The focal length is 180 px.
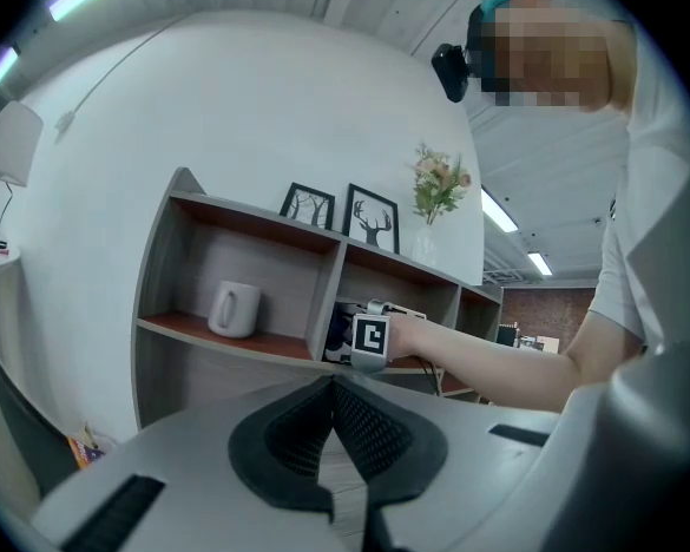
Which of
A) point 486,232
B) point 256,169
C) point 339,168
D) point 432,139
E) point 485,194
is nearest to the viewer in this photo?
point 256,169

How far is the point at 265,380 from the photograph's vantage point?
13.88 inches

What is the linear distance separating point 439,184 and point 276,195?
0.38m

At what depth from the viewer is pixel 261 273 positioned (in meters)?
0.36

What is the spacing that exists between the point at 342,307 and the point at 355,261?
0.12 metres

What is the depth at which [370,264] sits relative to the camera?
1.374 feet

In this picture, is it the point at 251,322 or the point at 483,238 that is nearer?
the point at 251,322

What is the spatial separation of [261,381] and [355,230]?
420 millimetres

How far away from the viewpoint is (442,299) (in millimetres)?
434

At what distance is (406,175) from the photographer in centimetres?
54.5

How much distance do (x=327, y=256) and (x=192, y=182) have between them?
1.029 feet

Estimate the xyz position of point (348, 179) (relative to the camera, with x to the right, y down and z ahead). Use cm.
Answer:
(1.2, -26.7, 46.3)

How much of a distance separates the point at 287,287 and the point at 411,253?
357 mm

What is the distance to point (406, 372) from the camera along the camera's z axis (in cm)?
33.4

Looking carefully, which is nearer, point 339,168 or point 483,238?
point 339,168

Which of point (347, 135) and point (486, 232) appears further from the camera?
point (486, 232)

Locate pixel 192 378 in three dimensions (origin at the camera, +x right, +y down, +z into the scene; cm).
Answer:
(-34.7, 23.3, 29.0)

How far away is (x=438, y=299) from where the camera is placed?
1.472ft

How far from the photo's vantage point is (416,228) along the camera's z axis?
20.80 inches

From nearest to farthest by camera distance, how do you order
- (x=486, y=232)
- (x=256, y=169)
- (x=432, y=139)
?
1. (x=256, y=169)
2. (x=432, y=139)
3. (x=486, y=232)

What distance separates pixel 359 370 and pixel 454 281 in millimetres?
315

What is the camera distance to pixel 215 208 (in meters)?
0.24

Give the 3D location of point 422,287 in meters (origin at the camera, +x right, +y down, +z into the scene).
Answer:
(0.234, 0.032, 0.515)
